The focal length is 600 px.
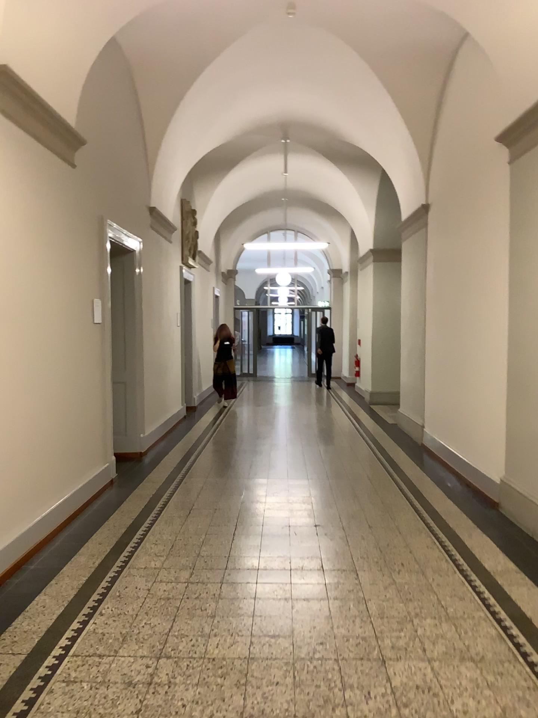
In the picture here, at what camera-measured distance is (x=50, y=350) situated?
14.1ft

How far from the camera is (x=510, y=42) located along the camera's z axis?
457 centimetres

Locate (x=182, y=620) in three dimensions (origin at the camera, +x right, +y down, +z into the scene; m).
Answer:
(-0.44, 1.33, 3.03)

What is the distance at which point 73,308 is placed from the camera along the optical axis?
479 centimetres

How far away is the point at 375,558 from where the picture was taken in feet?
12.6

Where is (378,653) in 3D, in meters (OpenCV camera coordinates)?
(0.49, 1.34, 2.72)

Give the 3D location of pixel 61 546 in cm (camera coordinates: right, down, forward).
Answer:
(-138, 126, 396)

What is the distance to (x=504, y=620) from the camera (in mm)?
3027

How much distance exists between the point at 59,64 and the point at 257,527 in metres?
3.72

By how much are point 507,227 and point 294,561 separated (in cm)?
297

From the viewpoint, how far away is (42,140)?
409cm

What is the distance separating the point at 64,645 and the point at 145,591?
619mm

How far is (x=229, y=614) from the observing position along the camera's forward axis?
3.09 metres

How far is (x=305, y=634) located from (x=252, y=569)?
2.69 feet

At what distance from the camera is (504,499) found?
4.77m

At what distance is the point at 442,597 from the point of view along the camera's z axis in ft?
10.8
